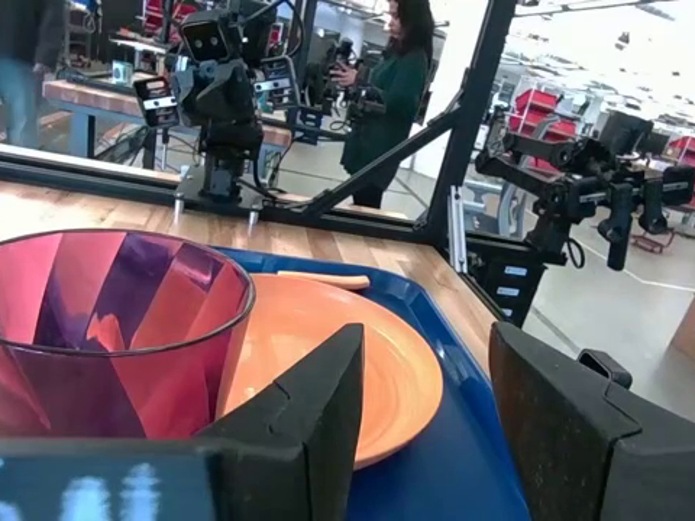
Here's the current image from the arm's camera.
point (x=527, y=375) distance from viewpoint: 80mm.
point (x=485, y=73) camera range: 715mm.
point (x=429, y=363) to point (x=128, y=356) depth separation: 255mm.
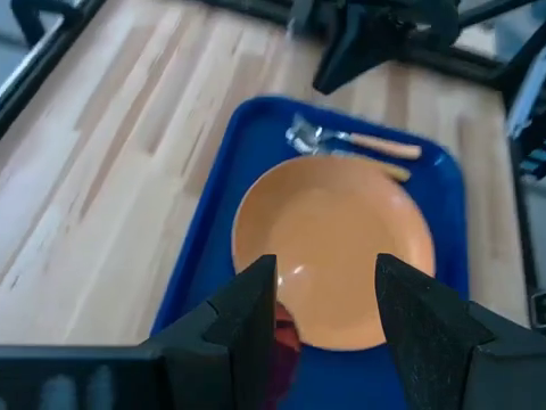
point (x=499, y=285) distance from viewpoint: 487mm.
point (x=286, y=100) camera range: 561mm.
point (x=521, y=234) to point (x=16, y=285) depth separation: 119mm.
